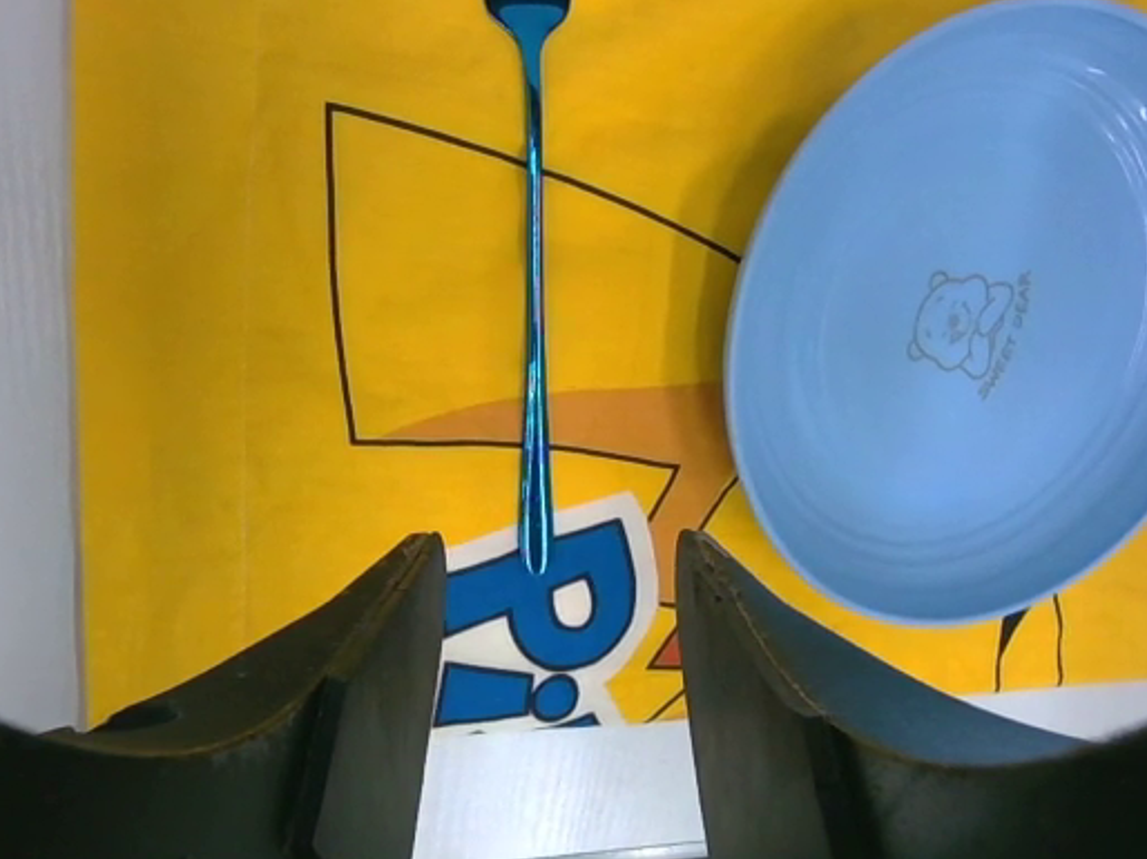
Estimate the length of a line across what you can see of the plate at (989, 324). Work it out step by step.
Actual span ≈ 19.6 cm
Opposite edges: (845, 603), (1139, 15)
Apparent span = √((1139 − 845)² + (603 − 15)²) = 657 px
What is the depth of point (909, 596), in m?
0.300
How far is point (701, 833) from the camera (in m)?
0.338
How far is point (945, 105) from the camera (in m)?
0.261
